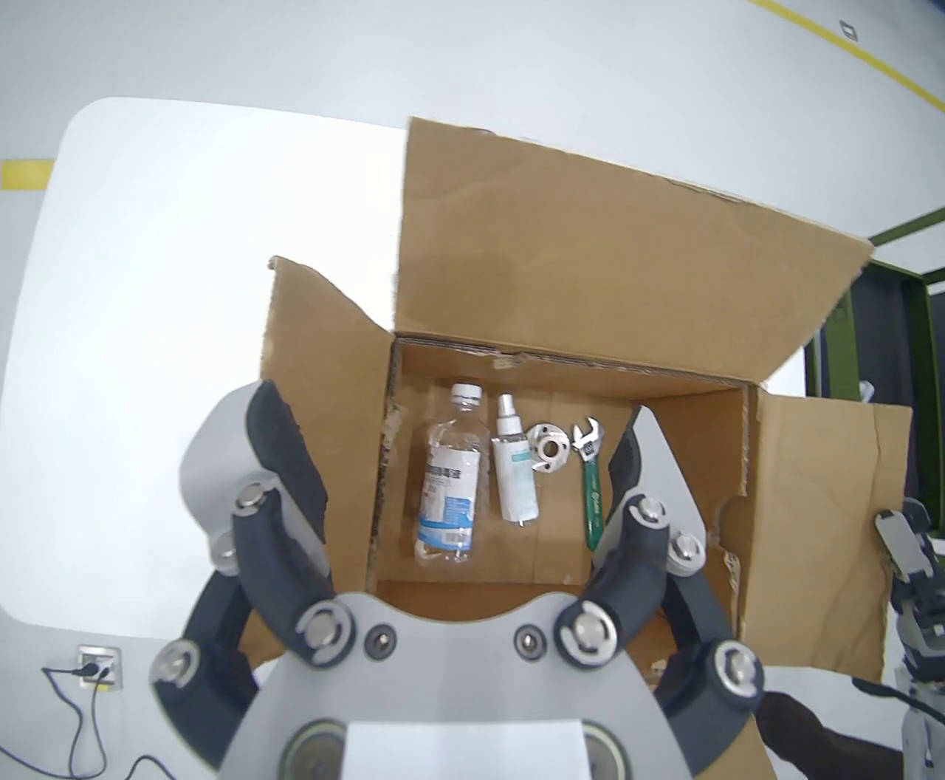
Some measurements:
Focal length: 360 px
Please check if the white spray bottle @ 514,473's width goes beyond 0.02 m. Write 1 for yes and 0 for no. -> 1
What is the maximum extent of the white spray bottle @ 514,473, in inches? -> ~5 in
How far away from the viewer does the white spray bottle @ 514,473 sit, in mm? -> ~368 mm
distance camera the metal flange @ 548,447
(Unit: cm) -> ~41 cm
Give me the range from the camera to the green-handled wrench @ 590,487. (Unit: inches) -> ~16 in
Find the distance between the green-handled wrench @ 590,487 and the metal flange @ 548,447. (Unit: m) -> ~0.07 m
